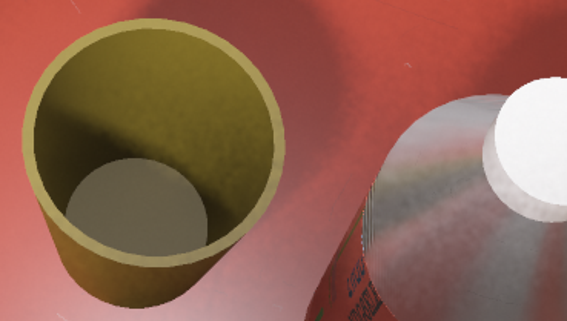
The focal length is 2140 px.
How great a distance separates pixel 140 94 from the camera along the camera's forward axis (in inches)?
24.48

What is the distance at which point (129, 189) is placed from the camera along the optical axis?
65.6 centimetres

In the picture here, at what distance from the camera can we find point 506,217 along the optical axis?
49.3cm

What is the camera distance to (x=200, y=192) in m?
0.656

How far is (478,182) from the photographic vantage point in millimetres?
495

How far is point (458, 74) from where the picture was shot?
0.686 meters

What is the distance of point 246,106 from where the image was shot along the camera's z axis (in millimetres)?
598

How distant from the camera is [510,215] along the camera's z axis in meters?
0.492
